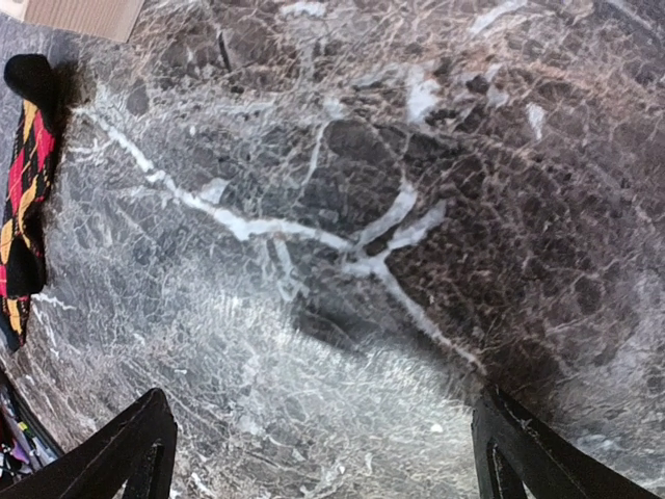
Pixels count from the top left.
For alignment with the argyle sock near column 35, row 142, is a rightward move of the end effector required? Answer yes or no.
No

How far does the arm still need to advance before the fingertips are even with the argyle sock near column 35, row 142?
114 mm

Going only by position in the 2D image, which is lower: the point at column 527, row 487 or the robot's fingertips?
The point at column 527, row 487

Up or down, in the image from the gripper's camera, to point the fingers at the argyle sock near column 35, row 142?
Up

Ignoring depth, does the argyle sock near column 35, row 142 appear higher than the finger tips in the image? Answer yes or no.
Yes

